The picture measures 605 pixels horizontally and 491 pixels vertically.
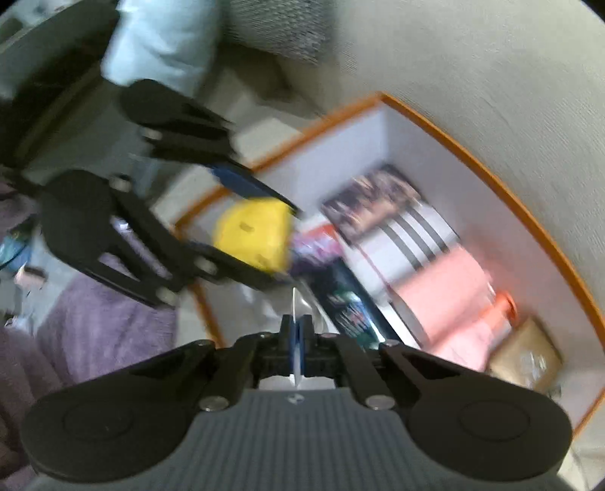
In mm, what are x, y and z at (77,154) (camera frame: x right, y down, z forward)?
(-112, -52, 106)

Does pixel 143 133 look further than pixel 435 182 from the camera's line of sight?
No

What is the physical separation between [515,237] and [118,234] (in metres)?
0.244

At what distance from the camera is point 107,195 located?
11.5 centimetres

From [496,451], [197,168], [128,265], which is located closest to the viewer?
[496,451]

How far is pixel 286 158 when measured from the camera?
227mm

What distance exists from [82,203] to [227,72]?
1.480ft

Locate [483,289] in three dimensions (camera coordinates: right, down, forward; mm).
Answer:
(148, 27, 197)

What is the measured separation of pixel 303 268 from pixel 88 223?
0.661 ft

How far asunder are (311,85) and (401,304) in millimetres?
328

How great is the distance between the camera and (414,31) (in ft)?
0.534

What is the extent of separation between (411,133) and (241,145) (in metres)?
0.288

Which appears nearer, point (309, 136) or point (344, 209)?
point (309, 136)

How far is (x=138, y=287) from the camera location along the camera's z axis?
0.114 m

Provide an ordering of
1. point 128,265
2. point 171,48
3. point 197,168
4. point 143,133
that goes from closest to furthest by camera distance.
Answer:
point 128,265 < point 143,133 < point 171,48 < point 197,168

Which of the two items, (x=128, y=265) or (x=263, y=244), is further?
(x=263, y=244)

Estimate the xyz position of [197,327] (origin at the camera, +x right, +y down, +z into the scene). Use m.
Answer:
(-0.126, 0.087, 0.330)

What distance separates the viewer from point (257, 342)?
9.9 centimetres

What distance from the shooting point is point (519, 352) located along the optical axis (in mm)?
168

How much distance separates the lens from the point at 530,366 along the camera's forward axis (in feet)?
0.524

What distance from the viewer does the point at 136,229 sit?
4.95 inches

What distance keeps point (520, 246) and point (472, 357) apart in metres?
0.091

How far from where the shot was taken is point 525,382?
0.157 m
